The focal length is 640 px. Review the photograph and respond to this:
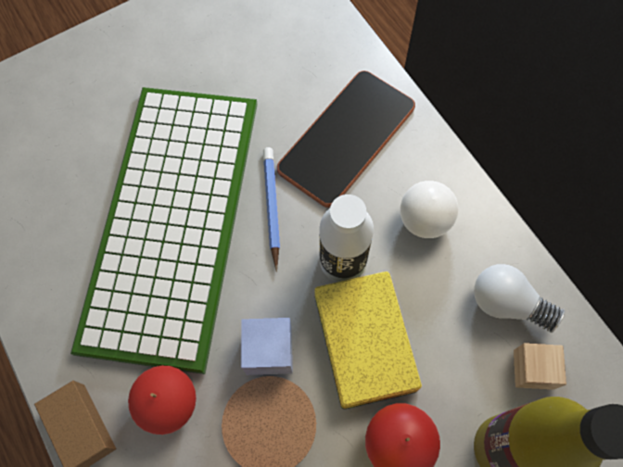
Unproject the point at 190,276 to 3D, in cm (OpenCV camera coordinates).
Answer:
(-11.9, 4.2, 62.7)

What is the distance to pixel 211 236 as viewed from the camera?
0.64 meters

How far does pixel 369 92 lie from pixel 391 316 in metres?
0.26

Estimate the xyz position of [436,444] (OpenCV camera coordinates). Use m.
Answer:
(0.104, 0.176, 0.538)

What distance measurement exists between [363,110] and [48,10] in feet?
4.83

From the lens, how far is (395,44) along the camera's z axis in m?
1.76

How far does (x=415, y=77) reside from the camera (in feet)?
4.29

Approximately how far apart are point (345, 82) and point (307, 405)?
35.7 centimetres

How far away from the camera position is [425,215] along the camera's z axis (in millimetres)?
610

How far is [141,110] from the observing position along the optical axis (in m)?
0.70

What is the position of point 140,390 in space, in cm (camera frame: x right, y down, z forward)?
(-14.9, 13.6, 55.3)

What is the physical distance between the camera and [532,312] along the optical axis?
59.1 cm

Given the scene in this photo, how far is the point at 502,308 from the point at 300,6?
426 millimetres

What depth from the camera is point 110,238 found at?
0.64 metres

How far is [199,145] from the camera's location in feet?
2.23

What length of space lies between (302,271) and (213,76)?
0.840ft

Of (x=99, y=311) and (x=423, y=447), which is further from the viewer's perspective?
(x=99, y=311)

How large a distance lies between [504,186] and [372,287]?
690 mm

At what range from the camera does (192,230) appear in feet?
2.11
